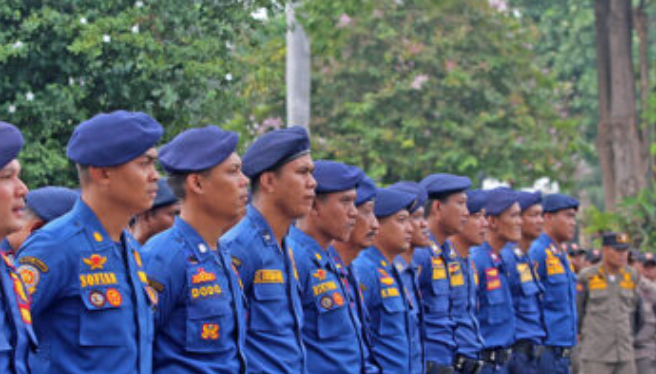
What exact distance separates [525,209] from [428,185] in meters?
2.95

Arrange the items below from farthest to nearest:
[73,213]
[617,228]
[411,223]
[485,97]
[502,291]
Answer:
[485,97] > [617,228] > [502,291] > [411,223] > [73,213]

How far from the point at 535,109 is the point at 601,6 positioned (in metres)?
11.3

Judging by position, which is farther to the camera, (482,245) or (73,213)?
(482,245)

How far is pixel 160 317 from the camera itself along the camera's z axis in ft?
41.5

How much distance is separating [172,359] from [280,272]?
1.96 metres

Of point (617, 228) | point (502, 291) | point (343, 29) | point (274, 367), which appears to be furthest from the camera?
point (343, 29)

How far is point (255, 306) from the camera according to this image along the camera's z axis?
14270 millimetres

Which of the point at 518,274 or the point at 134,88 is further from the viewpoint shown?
the point at 134,88

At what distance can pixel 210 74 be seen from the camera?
29.3 metres

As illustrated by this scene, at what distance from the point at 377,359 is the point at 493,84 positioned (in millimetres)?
46119

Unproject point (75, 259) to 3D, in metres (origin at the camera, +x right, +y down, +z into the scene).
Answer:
(-0.81, 0.23, 11.31)

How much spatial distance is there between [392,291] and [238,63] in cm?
1383

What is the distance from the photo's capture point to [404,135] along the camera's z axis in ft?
205

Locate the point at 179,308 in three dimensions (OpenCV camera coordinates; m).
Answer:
(-0.53, 0.44, 12.71)

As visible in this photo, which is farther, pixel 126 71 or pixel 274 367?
pixel 126 71

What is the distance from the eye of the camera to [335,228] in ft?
52.9

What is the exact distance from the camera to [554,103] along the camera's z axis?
68942 mm

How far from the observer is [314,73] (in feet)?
209

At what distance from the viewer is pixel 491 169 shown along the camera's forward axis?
62.4 meters

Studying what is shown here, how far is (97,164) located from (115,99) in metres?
17.6

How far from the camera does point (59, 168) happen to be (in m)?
27.9

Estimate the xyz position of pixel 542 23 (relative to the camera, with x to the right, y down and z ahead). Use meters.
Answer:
(4.75, -3.62, 78.71)
